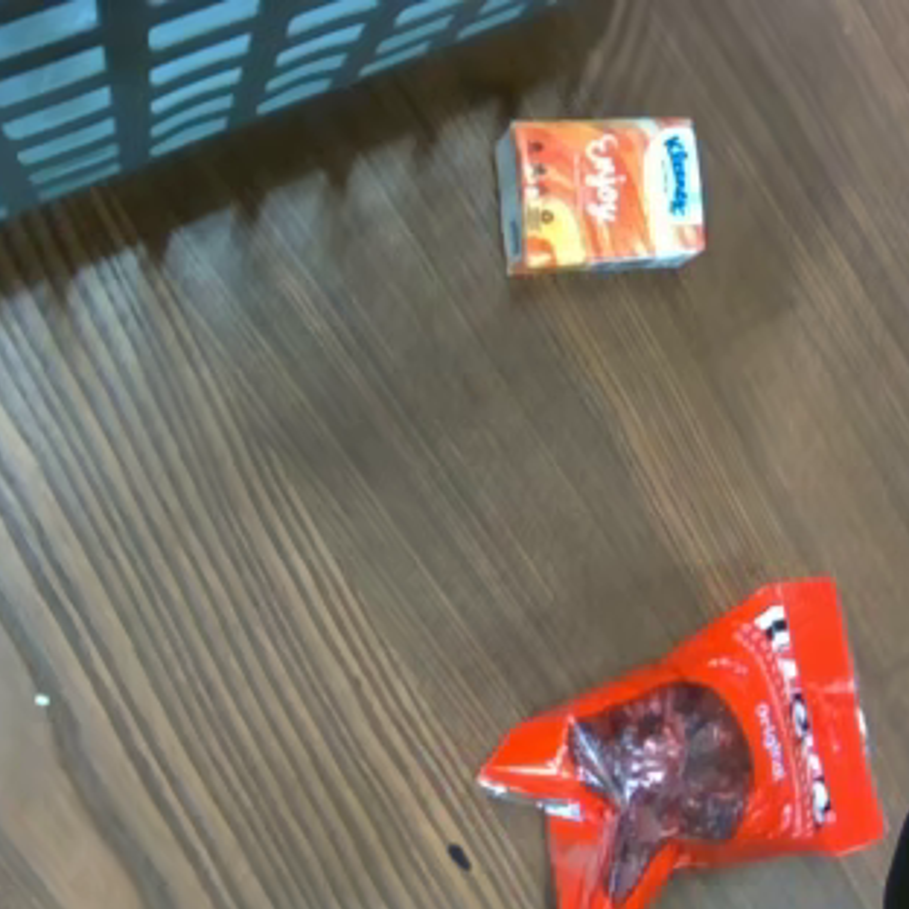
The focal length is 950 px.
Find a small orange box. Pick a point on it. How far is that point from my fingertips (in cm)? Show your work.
Where the fingertips would meet: pixel (408, 862), depth ≈ 9.5 cm
Small orange box: pixel (601, 176), depth ≈ 34.6 cm
Ahead = object depth - fingertip depth = 34.6 - 9.5 = 25.1 cm
Right of the fingertips ≈ 6.8 cm
Down from the fingertips ≈ -16.2 cm
Straight-line distance = √(ahead² + right² + down²) = √(25.1² + 6.8² + (-16.2)²) = 30.6 cm
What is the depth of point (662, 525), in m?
0.384
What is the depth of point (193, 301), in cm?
34.2
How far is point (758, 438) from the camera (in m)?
0.393
